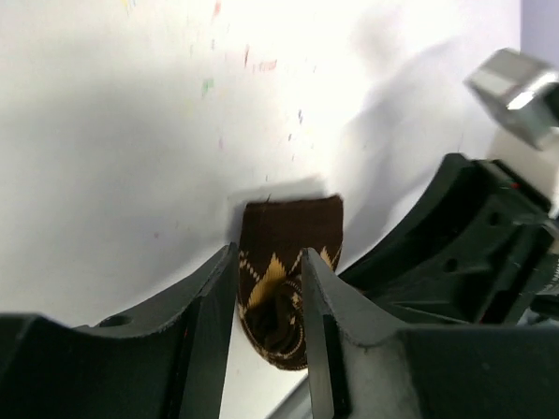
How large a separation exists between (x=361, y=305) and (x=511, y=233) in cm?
12.8

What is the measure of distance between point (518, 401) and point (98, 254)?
0.548 feet

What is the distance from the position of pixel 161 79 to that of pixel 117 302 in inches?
4.22

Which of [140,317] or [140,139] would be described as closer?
[140,317]

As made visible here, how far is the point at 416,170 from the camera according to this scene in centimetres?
35.1

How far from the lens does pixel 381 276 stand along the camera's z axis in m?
0.237

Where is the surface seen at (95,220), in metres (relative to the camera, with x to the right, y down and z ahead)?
(-0.081, 0.005, 0.160)

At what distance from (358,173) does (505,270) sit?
0.130 metres

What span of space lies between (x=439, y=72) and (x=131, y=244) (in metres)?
0.334

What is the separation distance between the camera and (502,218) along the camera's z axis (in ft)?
0.573

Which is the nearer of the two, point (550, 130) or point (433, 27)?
point (550, 130)

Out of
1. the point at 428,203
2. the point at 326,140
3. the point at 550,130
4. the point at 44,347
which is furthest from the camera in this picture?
the point at 326,140

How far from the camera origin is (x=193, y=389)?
0.272 ft

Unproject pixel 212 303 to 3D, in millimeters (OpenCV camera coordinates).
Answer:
(-19, 26, 101)

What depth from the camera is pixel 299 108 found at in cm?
23.5

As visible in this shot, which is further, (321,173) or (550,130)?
(321,173)

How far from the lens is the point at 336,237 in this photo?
0.804ft

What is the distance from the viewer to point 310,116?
24.3 cm

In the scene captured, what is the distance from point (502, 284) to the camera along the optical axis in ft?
0.629

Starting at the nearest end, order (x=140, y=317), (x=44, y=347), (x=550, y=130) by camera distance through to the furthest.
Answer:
(x=44, y=347) → (x=140, y=317) → (x=550, y=130)

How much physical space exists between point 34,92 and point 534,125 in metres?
0.214

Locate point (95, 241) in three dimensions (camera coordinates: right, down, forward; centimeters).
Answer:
(-8.1, 1.4, 16.1)

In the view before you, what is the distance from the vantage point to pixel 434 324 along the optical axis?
0.719 ft
